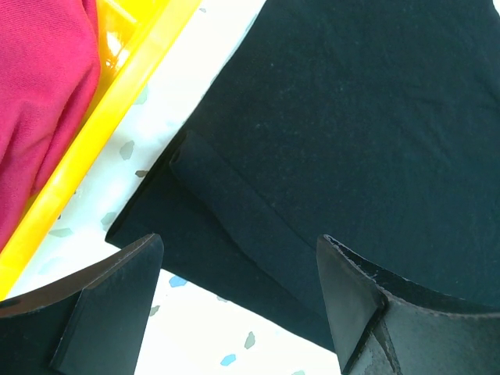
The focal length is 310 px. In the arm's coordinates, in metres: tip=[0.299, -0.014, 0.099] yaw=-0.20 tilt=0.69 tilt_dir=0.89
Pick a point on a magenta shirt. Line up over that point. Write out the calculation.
Magenta shirt: at (39, 101)
Spot straight below the gripper: (199, 195)
Offset right in the image ≈ -0.080 m
Offset up in the image ≈ 0.064 m
Image right, in the arm's axes = (cos(yaw), sin(yaw)) = (cos(-0.20), sin(-0.20)) = (0.980, -0.199)
Image up, in the arm's axes = (-sin(yaw), cos(yaw)) = (0.199, 0.980)
Move = offset right · image right + offset up · image up = -0.080 · (0.980, -0.199) + 0.064 · (0.199, 0.980) = (-0.066, 0.079) m
Goal = tip + move = (0.299, -0.014) + (-0.066, 0.079) = (0.233, 0.065) m
Length of the move = √((-0.066)² + 0.079²) = 0.103 m
Lined up before the move (within 0.02 m)? 0.103 ≥ 0.02, so no
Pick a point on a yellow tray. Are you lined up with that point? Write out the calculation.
Yellow tray: at (117, 101)
Spot straight below the gripper: (199, 195)
Offset right in the image ≈ -0.049 m
Offset up in the image ≈ 0.065 m
Image right, in the arm's axes = (cos(yaw), sin(yaw)) = (cos(-0.20), sin(-0.20)) = (0.980, -0.199)
Image up, in the arm's axes = (-sin(yaw), cos(yaw)) = (0.199, 0.980)
Move = offset right · image right + offset up · image up = -0.049 · (0.980, -0.199) + 0.065 · (0.199, 0.980) = (-0.035, 0.073) m
Goal = tip + move = (0.299, -0.014) + (-0.035, 0.073) = (0.264, 0.059) m
Length of the move = √((-0.035)² + 0.073²) = 0.081 m
Lined up (within 0.02 m)? 0.081 ≥ 0.02, so no
